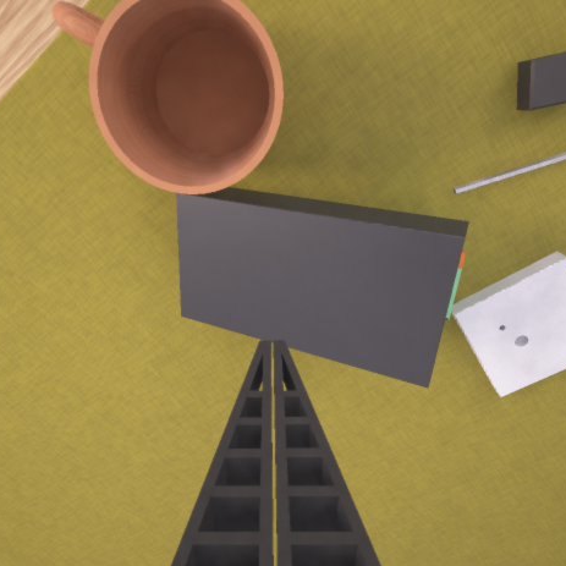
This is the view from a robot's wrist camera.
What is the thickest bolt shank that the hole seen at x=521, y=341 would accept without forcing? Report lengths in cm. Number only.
0.9
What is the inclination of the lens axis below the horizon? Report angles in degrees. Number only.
67
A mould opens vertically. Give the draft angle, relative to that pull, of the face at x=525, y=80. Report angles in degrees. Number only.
1
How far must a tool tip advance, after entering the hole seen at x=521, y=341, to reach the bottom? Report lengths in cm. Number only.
0.5
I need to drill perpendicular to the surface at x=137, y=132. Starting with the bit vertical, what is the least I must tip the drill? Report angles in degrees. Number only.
86
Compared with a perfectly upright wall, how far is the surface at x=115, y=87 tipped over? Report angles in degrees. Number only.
3
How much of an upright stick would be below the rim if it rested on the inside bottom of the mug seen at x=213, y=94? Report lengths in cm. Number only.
7.4
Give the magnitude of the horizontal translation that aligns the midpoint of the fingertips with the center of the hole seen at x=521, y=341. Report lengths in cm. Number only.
18.1
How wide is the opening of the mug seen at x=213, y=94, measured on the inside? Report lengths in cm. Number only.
7.6
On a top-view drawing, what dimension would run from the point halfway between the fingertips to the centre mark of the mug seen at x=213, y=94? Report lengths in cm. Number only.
8.9
